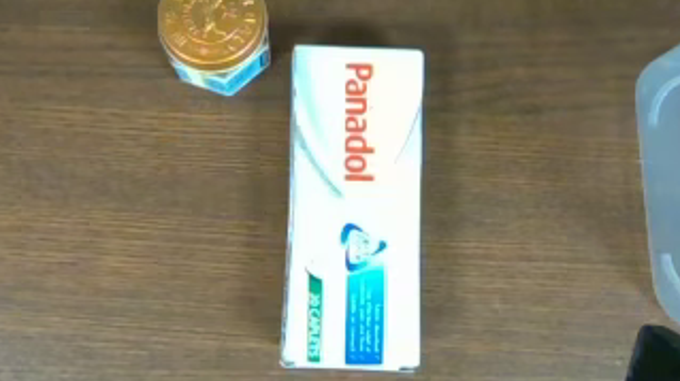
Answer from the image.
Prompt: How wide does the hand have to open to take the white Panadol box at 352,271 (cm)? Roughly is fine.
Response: Looks like 5 cm.

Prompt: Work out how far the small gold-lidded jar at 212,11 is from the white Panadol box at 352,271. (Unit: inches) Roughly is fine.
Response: Around 4 in, point to point.

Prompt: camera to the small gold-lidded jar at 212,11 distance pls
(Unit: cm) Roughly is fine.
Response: 25 cm from the camera.

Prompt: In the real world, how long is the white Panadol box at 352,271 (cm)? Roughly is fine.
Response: Roughly 12 cm.

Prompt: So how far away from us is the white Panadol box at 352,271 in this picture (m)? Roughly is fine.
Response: Depth: 0.25 m.

